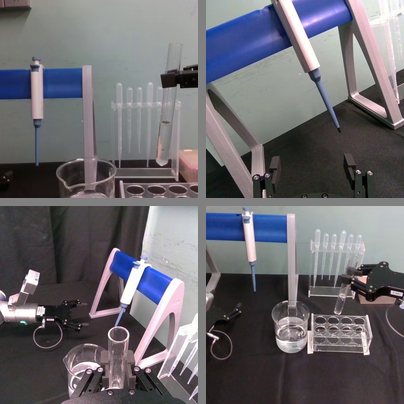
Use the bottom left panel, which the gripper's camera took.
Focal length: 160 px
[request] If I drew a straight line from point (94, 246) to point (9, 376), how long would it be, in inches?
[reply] About 27.2in.
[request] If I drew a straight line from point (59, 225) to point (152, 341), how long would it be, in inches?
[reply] About 25.5in.
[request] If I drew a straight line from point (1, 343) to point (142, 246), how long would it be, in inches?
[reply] About 33.7in.
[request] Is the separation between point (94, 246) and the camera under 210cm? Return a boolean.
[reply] True
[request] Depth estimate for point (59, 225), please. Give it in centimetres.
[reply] 75.2cm from the camera.
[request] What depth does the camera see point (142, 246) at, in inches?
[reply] Its depth is about 37.6in.
